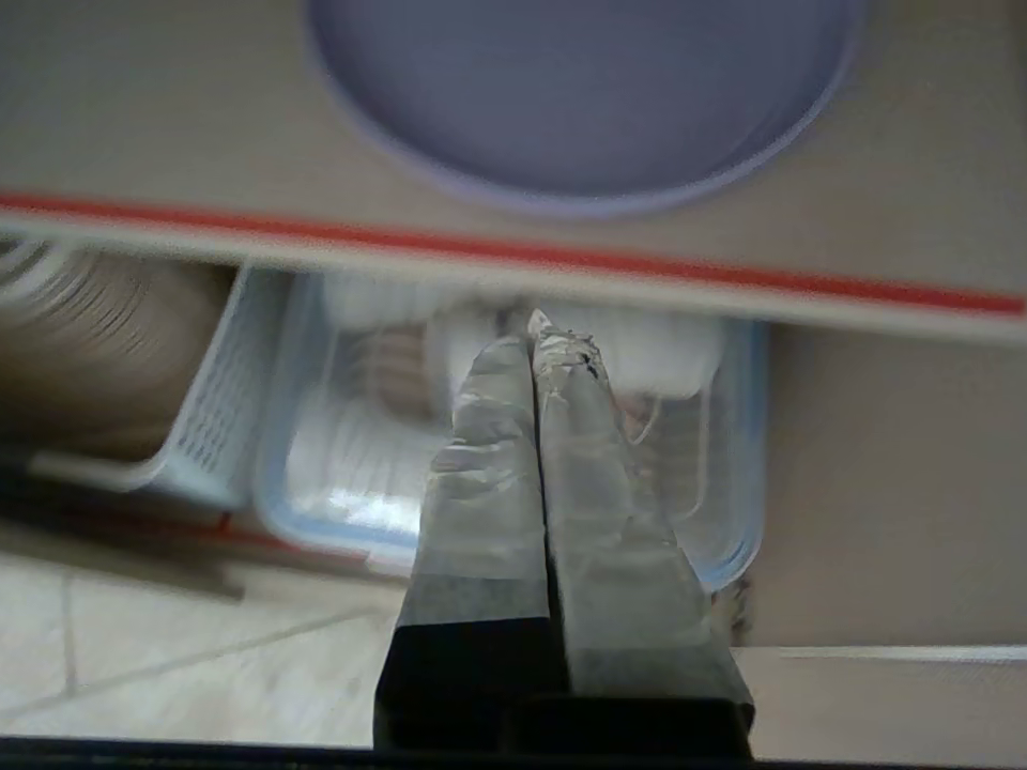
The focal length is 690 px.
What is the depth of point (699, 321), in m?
0.460
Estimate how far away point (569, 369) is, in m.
0.112
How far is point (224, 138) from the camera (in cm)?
26.8
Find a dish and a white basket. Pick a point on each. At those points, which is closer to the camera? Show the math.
Dish: at (579, 97), depth ≈ 26.6 cm
White basket: at (214, 427), depth ≈ 50.5 cm
Compare the depths: 26.6 < 50.5
Closer to the camera: dish
